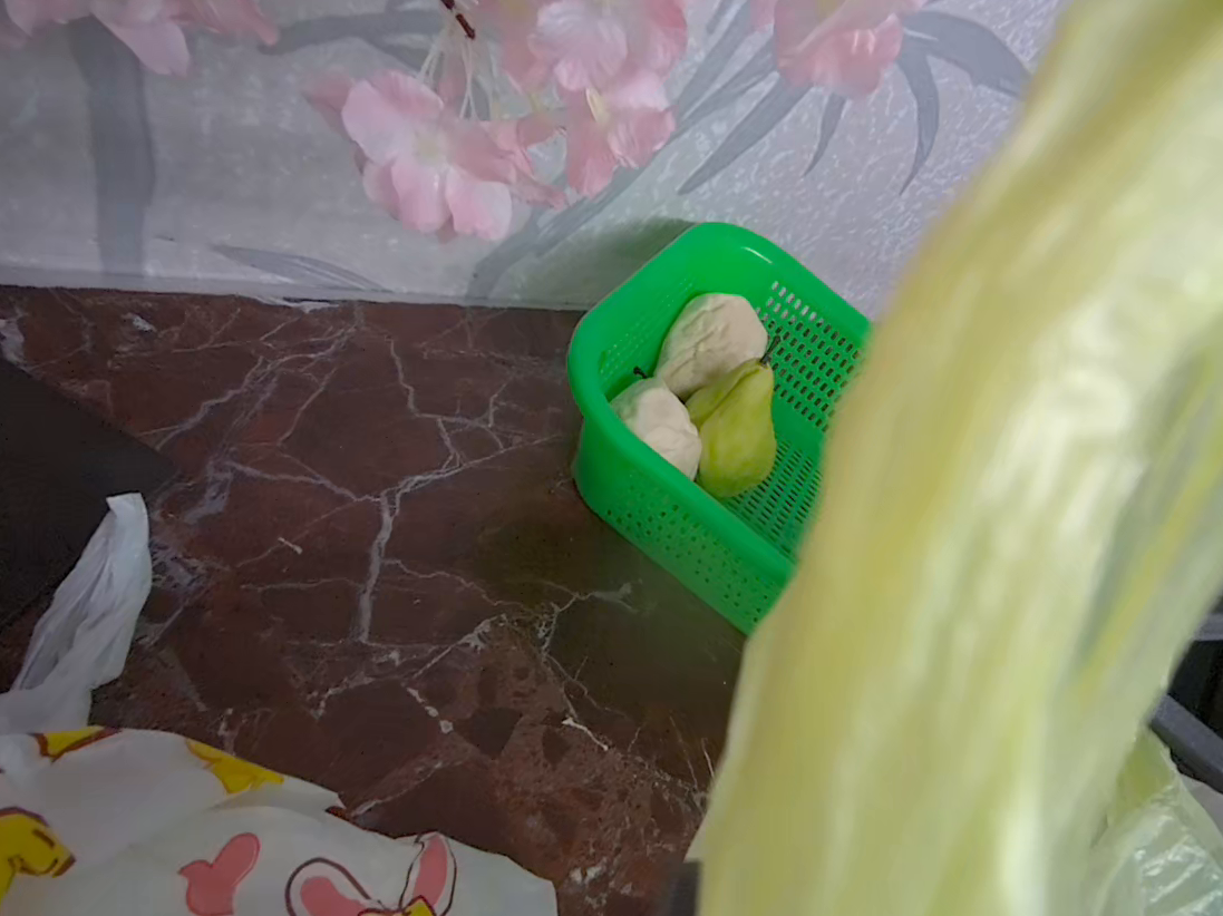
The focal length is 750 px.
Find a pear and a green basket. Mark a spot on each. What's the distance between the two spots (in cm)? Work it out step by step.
Pear: at (741, 420), depth ≈ 49.1 cm
Green basket: at (727, 546), depth ≈ 40.9 cm
Offset in the image plane ≈ 7.0 cm
Depth offset = 49.1 − 40.9 = 8.2 cm
Distance = √(offset in the image plane² + depth offset²) = √(7.0² + 8.2²) = 10.8 cm
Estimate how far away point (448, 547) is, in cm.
40.8
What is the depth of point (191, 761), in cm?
22.4
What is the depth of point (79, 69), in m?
0.341
